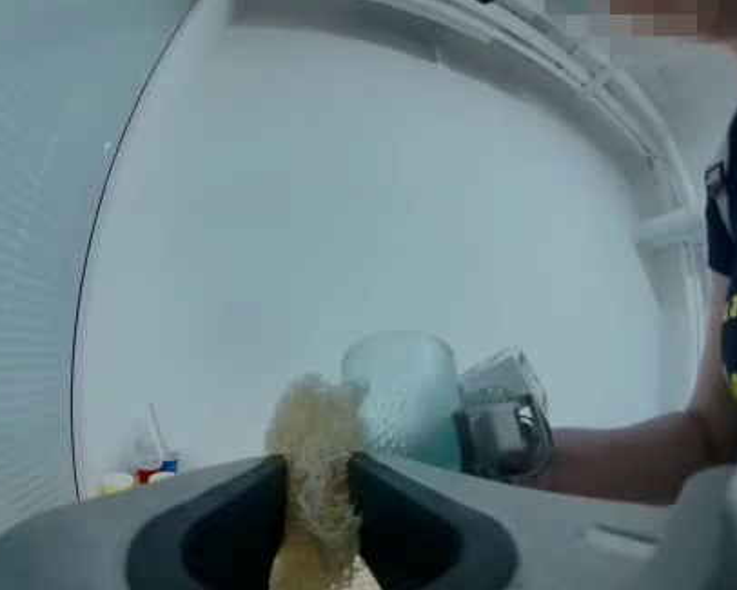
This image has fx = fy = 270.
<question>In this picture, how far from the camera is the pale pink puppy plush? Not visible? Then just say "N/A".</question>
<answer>N/A</answer>
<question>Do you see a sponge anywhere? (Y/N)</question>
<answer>Y</answer>
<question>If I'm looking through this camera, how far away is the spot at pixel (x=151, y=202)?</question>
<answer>60.1 cm</answer>
